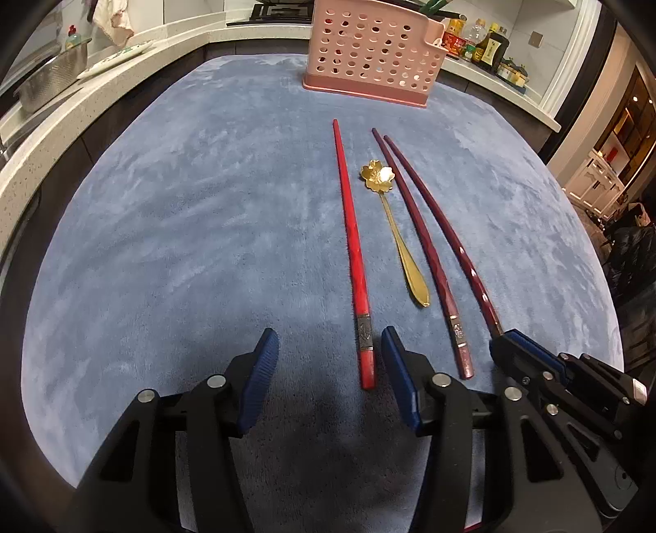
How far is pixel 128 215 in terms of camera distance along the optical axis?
0.145m

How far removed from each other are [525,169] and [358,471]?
1.413ft

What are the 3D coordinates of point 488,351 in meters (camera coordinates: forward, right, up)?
(0.133, 0.104, -0.056)

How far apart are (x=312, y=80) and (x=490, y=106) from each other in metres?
0.489

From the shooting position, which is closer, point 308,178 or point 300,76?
point 308,178

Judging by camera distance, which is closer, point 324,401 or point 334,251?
point 324,401

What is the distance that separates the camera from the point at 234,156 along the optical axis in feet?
0.610

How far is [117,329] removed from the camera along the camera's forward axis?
107 mm

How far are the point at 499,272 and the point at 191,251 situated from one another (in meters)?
0.223

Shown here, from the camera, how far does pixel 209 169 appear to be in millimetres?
176

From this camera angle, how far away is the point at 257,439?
3.78 inches

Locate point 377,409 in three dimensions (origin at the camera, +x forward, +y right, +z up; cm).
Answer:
(11.1, 2.5, -7.3)

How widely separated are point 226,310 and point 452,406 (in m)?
0.114

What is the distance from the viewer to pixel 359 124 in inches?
9.42

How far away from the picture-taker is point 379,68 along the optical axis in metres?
0.251

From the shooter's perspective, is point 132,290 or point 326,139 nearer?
point 132,290

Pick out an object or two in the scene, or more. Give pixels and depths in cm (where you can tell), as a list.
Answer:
- blue cloth (184, 245): 14.0 cm
- gold spoon (395, 229): 17.0 cm
- dark red chopstick (429, 247): 16.2 cm
- bright red chopstick (351, 229): 16.0 cm
- metal bowl (49, 80)

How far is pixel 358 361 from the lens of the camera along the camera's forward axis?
0.123 metres
